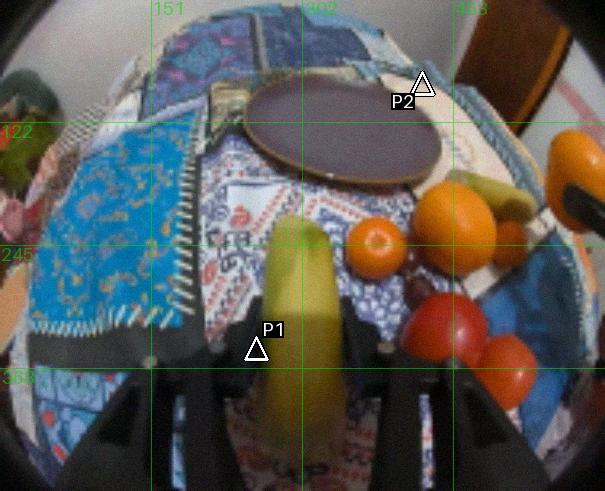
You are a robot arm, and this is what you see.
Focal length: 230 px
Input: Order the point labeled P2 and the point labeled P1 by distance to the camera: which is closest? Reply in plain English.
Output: Of the point labeled P2 and the point labeled P1, the camera is closer to the point labeled P1.
